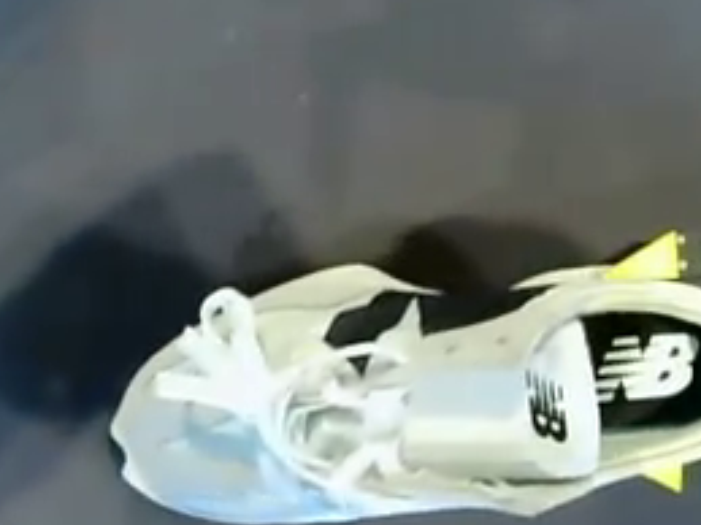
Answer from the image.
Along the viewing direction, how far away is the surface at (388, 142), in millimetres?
about 285 millimetres
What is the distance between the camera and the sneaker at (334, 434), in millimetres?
about 194 millimetres
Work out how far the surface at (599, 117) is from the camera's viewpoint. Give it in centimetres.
about 27.8 centimetres
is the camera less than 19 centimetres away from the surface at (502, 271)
no
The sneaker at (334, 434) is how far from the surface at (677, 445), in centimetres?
about 13.0 centimetres
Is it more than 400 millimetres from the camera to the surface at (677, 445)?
no
